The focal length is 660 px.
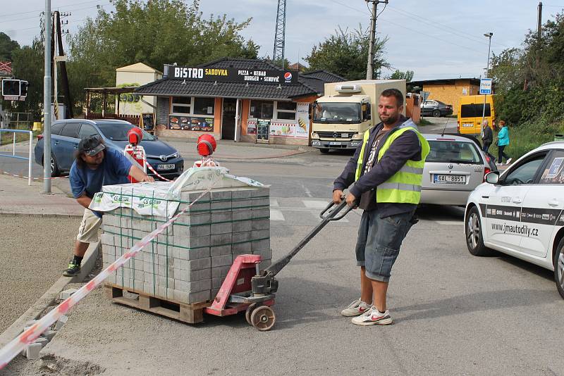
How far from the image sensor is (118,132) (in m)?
17.8

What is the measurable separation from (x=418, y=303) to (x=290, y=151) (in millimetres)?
26047

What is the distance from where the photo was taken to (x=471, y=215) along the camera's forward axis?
9.20 metres

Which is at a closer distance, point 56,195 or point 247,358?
point 247,358

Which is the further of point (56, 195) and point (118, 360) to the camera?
point (56, 195)

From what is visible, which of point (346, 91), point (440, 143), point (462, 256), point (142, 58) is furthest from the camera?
point (142, 58)

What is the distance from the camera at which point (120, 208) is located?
19.5 ft

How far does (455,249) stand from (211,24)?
5698 centimetres

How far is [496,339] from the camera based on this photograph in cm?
541

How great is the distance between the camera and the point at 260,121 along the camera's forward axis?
36312 millimetres

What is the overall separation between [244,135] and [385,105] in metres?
31.5

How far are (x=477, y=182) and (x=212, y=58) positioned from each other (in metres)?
49.9

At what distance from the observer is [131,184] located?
20.2 ft

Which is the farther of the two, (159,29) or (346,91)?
(159,29)

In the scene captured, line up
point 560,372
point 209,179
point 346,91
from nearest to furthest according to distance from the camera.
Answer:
1. point 560,372
2. point 209,179
3. point 346,91

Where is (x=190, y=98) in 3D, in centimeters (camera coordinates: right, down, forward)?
(-519, -507, 3731)

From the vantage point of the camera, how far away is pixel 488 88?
2592 cm

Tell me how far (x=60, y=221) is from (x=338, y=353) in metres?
7.09

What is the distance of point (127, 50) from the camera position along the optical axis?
59.3 metres

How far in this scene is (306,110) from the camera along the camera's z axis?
3550 cm

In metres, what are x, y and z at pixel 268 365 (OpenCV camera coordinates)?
(-0.09, 1.27, 4.68)

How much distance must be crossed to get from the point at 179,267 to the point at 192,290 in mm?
215

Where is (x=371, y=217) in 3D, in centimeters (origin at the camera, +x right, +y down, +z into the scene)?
(78, 25, 572)
